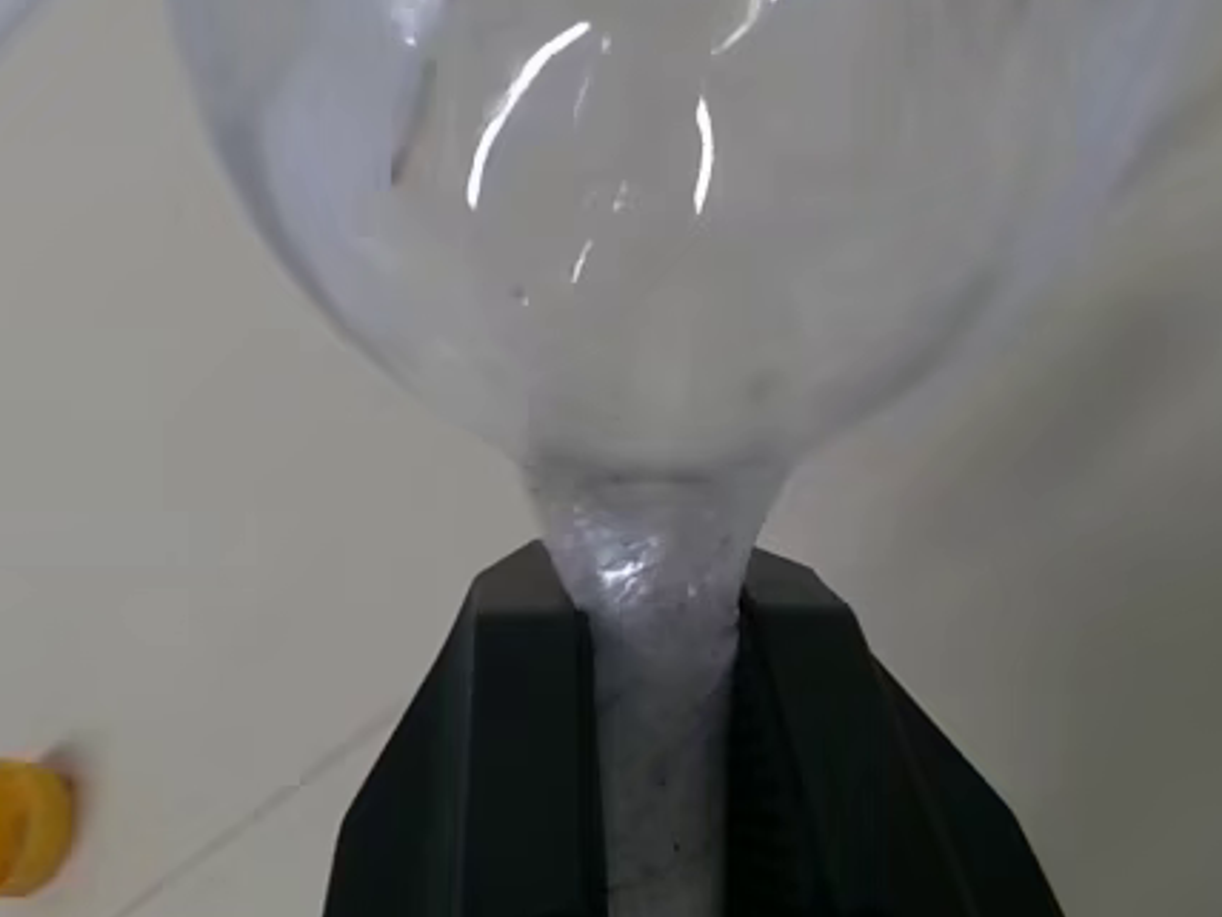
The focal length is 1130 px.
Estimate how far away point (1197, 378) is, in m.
0.14
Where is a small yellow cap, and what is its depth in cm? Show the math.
Location: (9, 821)
Edges: (9, 761), (9, 895)
Size in pixels = 895 - 761 = 134 px
Actual size ~ 3.0 cm
Distance = focal length * actual size / size in pixels = 1130 * 3.0 / 134 = 25.3 cm
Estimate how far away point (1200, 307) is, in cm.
14.1
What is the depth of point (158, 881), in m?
0.23
